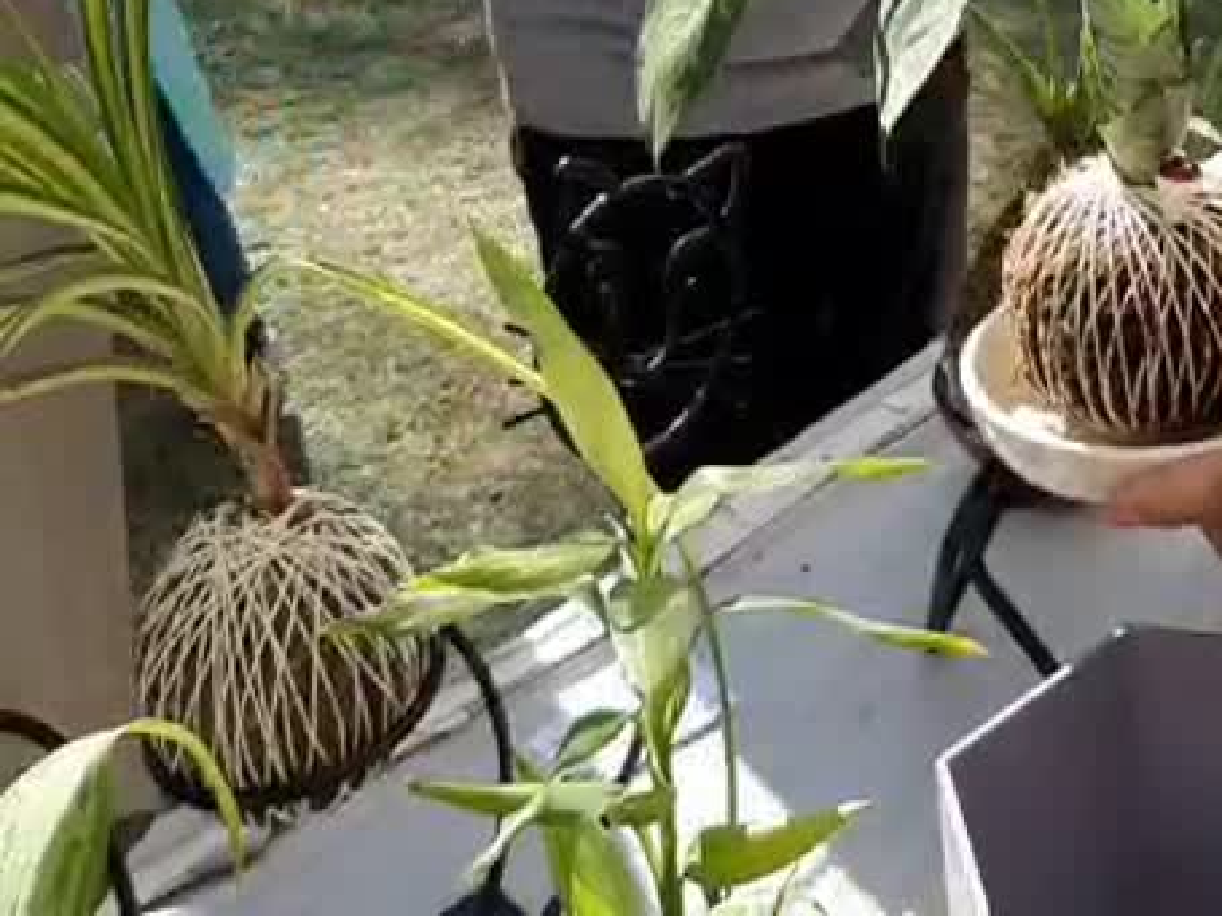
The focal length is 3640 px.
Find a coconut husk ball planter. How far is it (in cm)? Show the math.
Location: (280, 654)
Edges: (275, 812), (294, 492)
Apparent span = sqrt((294 - 275)^2 + (812 - 492)^2) = 321 px
Actual span: about 11.2 cm
Depth = focal length * actual span / apparent span = 3640 * 11.2 / 321 = 127.0 cm
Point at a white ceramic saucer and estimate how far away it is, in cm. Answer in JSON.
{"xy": [1051, 428], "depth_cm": 126.4}
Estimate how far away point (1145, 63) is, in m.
1.23
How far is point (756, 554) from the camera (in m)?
1.56
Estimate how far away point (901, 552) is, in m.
1.56
